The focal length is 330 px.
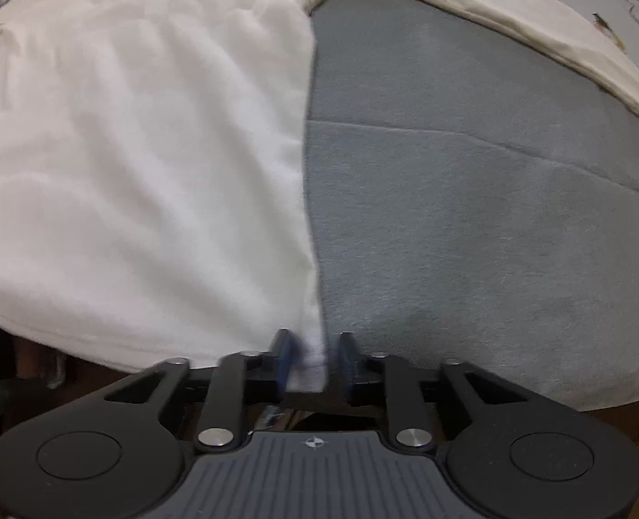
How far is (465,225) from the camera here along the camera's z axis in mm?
194

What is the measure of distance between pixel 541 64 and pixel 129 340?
1.307 ft

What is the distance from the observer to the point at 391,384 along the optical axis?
0.259 feet

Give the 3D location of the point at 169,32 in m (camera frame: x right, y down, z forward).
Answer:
(-0.124, -0.189, 0.212)

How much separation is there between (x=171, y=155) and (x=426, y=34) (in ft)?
0.724

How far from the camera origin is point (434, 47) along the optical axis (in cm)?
22.0

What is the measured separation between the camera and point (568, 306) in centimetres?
18.6

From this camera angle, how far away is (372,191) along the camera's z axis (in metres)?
0.196

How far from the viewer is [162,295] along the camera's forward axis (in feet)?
0.590

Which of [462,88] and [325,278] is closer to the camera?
[325,278]

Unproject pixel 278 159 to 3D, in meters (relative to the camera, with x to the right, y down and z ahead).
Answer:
(-0.024, -0.060, 0.195)

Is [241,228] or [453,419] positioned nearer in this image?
[453,419]

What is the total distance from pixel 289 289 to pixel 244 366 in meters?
0.092

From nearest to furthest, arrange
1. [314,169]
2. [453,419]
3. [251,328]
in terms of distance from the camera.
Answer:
1. [453,419]
2. [251,328]
3. [314,169]

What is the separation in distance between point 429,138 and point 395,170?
0.036 metres

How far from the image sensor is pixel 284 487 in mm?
45

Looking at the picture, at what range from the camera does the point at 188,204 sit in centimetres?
19.0

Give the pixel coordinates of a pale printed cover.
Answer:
[589,4]
